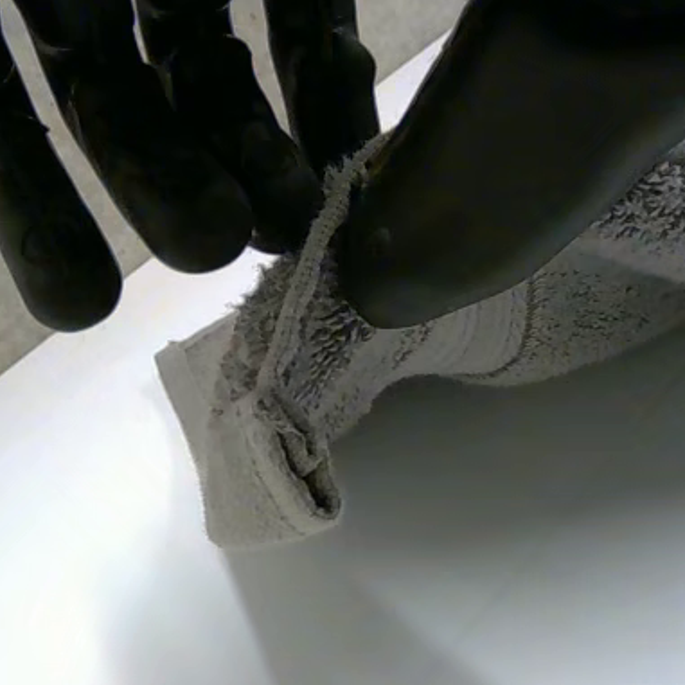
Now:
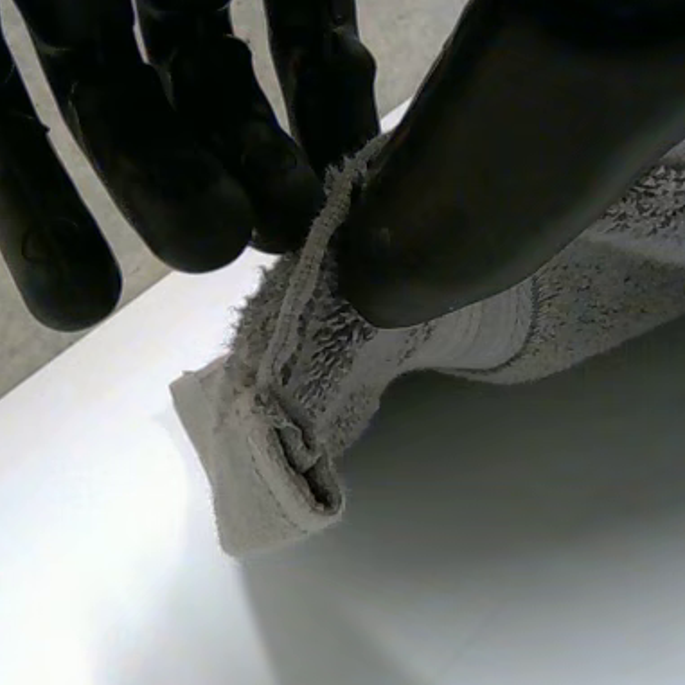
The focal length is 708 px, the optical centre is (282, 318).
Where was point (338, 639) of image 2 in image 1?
[333, 626]
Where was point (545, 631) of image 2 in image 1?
[551, 613]
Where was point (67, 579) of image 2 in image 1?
[52, 571]
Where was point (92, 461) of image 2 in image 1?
[78, 448]
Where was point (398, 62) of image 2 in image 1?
[384, 32]
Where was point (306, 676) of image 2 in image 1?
[300, 666]
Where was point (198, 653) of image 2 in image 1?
[188, 644]
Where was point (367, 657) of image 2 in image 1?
[364, 644]
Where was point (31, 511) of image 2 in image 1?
[16, 501]
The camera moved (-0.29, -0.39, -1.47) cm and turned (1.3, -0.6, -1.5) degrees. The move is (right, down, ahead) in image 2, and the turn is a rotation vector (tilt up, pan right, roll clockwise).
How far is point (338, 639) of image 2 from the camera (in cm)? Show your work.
Match in image 1: (333, 626)
Lens distortion: small
Without the rotation = (333, 626) rotated by (-1.3, 0.6, 1.5) degrees = (333, 647)
Parallax in y = 647 − 639 = 8 px, too small to triangulate
Depth by eye ≈ 25.1 cm
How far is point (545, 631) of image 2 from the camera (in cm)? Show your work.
Match in image 1: (551, 613)
Lens distortion: small
Without the rotation = (551, 613) rotated by (-1.3, 0.6, 1.5) degrees = (554, 640)
Parallax in x = 554 − 545 = 9 px, too small to triangulate
Depth by eye ≈ 21.4 cm
